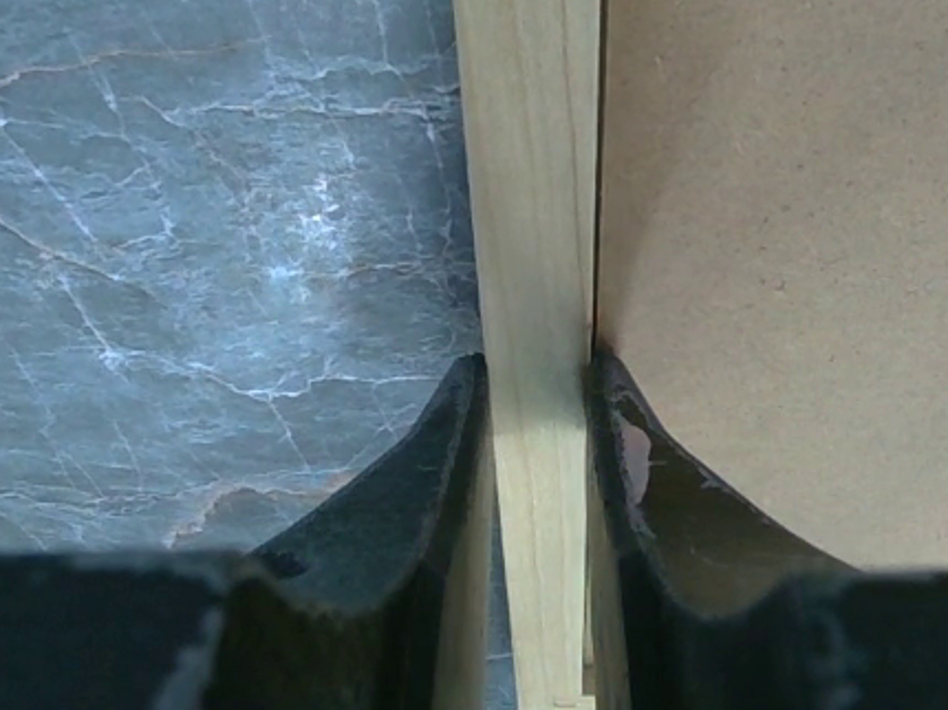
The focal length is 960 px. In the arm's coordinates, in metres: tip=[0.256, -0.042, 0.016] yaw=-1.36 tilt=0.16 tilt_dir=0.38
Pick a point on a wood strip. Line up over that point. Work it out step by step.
Wood strip: at (525, 62)
Spot straight below the gripper: (540, 375)
Gap right in the image: about -0.001 m
Gap up in the image: about 0.057 m
Image right, in the arm's axes = (cos(yaw), sin(yaw)) = (cos(-1.36), sin(-1.36)) = (0.209, -0.978)
Image up, in the arm's axes = (-sin(yaw), cos(yaw)) = (0.978, 0.209)
Move = gap right * image right + gap up * image up = -0.001 * (0.209, -0.978) + 0.057 * (0.978, 0.209) = (0.056, 0.013) m
Target = tip + move = (0.256, -0.042) + (0.056, 0.013) = (0.312, -0.029) m
Distance to move = sqrt(0.056^2 + 0.013^2) = 0.057 m
Lined up before the move (within 0.02 m)? 0.057 >= 0.02, so no
